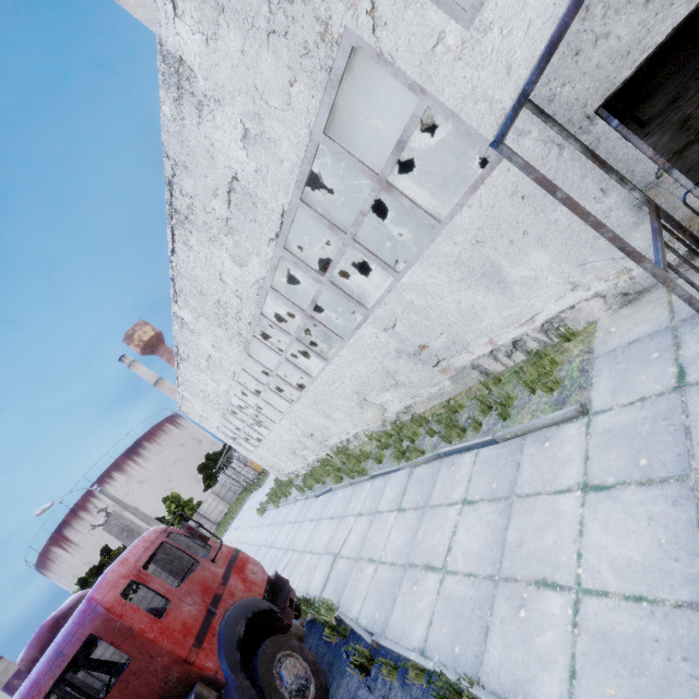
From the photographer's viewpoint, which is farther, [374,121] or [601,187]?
[374,121]

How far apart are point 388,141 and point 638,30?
64.2 ft

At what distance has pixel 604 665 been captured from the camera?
268 centimetres

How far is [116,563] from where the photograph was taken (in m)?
4.93

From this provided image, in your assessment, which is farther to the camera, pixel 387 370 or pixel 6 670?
pixel 6 670

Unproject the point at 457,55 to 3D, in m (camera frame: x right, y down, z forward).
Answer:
(1.21, -3.30, 3.92)

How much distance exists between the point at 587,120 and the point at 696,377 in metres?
2.92

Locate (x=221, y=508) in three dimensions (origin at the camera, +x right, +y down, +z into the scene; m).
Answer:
(-17.67, 21.88, 48.12)

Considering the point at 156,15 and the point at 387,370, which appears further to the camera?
the point at 387,370

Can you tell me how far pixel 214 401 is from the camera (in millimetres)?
16797

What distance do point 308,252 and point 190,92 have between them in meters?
15.0

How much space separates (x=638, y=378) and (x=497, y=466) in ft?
7.11

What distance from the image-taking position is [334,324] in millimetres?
19172

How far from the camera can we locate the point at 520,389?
19.6ft

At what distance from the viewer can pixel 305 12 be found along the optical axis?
4281mm

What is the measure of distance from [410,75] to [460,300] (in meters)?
3.39

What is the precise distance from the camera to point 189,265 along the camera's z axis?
9453mm

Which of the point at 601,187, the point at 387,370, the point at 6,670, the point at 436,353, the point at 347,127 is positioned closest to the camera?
the point at 601,187

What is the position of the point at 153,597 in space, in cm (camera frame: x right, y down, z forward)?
(-2323, 2944, 4141)

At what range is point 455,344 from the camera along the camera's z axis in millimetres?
7020

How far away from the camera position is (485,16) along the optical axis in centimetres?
361

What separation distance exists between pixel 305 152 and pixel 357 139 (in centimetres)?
1071

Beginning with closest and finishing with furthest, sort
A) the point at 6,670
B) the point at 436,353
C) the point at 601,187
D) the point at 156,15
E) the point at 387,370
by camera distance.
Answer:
the point at 601,187
the point at 156,15
the point at 436,353
the point at 387,370
the point at 6,670
